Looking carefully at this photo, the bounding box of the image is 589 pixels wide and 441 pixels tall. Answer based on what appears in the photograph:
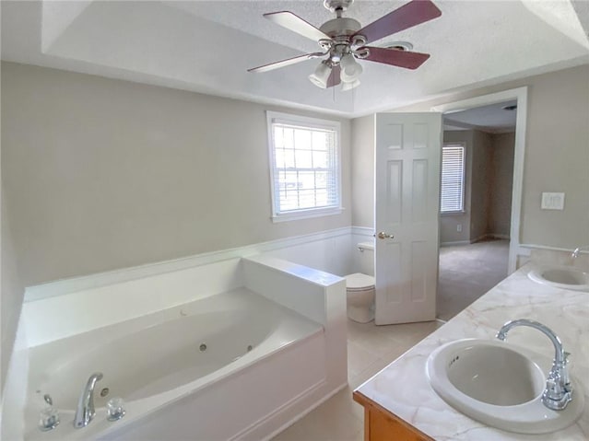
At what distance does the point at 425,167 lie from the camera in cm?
267

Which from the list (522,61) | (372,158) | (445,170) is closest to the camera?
(522,61)

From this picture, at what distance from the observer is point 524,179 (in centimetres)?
230

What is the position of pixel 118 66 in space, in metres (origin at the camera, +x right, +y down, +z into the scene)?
(-1.10, -0.97, 1.78)

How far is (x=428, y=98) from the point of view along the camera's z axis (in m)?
2.77

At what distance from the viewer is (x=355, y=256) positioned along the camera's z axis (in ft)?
12.0

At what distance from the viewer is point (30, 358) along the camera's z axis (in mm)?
1674

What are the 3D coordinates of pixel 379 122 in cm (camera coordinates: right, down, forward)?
(79, -91, 262)

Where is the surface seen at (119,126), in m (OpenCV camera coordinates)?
(-1.24, -0.67, 2.01)

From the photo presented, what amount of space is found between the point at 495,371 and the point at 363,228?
8.40 feet

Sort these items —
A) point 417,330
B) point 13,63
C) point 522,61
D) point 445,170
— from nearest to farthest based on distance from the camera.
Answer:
point 13,63 < point 522,61 < point 417,330 < point 445,170

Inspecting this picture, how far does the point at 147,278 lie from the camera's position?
2.17 metres

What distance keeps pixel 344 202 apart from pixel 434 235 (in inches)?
44.9

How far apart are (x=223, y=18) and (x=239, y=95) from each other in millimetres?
579

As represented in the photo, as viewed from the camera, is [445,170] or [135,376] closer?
[135,376]

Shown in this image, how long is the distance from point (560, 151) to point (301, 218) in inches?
87.2

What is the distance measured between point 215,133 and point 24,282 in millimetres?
1656

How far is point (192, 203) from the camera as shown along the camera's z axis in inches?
93.1

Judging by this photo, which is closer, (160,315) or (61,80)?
(61,80)

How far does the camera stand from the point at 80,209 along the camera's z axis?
1.90m

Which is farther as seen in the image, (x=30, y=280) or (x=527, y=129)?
(x=527, y=129)

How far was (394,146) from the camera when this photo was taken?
265cm

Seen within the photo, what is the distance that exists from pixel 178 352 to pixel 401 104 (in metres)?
3.11
